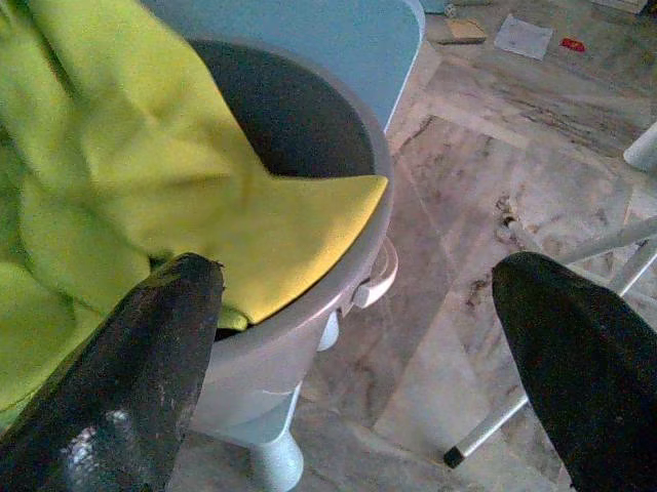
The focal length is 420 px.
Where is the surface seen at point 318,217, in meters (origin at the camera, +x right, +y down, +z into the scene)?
(-0.008, -0.015, 0.253)

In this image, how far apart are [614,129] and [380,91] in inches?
49.40

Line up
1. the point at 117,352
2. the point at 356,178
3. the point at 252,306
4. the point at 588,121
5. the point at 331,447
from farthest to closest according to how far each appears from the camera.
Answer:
the point at 588,121
the point at 331,447
the point at 356,178
the point at 252,306
the point at 117,352

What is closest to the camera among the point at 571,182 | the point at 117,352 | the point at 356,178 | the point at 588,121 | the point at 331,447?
the point at 117,352

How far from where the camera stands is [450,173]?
1.136 m

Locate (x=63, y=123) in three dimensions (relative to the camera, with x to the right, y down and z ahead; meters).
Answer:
(-0.146, -0.064, 0.220)

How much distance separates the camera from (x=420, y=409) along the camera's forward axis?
774 mm

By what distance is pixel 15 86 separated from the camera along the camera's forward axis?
0.696ft

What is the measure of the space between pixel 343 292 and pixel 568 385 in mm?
161

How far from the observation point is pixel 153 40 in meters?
0.237

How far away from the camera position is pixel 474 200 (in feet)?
3.558

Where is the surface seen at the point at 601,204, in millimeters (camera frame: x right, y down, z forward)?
(726, -101, 1112)

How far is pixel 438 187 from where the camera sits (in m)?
1.103

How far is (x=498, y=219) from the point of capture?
1.051 metres

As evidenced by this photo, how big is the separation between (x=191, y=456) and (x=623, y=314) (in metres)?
0.783

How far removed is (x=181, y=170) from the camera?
0.250 m

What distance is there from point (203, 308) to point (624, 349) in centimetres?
7.7

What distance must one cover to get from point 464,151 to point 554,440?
120.4 centimetres

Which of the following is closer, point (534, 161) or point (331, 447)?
point (331, 447)

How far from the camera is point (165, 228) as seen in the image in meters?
0.237

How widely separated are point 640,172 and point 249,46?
1.273 m

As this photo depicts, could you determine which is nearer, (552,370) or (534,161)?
(552,370)

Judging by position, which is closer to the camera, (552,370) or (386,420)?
(552,370)
